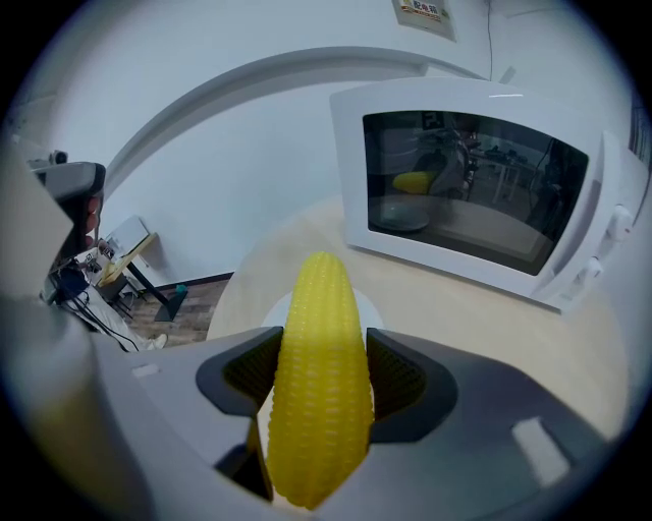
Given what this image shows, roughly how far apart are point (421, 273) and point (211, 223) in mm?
1415

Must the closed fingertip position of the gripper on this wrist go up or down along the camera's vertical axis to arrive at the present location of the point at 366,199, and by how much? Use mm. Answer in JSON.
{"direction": "up", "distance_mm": 137}

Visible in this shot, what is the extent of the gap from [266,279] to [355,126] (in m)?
0.287

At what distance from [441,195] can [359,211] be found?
12.3 cm

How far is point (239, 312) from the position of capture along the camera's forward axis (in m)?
0.227

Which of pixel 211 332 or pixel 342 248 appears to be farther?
pixel 342 248

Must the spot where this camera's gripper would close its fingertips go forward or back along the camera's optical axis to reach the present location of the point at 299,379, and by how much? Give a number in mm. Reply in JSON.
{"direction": "back", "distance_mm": 48}

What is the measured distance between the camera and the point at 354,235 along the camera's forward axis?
0.908 feet

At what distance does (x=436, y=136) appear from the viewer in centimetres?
11.9

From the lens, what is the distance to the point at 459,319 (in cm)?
15.6

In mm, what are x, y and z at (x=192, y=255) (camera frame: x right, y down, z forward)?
(-1327, 6, 1228)

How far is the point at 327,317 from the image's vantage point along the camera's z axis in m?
0.082

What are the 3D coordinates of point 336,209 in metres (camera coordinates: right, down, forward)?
(0.031, -0.148, 0.478)

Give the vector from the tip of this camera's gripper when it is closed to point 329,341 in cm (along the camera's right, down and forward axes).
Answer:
(0.8, -0.9, -3.5)

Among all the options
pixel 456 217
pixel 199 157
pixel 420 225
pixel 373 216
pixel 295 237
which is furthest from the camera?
pixel 199 157

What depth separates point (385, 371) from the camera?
61 millimetres

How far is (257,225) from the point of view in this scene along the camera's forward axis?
1.143 meters

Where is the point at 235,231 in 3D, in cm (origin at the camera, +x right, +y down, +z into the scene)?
(-74.7, -19.6, 114.6)

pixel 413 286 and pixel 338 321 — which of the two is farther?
pixel 413 286

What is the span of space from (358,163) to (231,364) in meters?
0.238

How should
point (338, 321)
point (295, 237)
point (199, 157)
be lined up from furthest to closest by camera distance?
point (199, 157) → point (295, 237) → point (338, 321)

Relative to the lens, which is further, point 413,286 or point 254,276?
point 254,276

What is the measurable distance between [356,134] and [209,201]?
125.1 cm

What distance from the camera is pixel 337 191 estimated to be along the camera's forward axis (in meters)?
1.056

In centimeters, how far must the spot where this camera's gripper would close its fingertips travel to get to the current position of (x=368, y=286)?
14.3

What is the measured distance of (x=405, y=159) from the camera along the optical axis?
0.155 m

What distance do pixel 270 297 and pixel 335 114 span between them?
29.2 cm
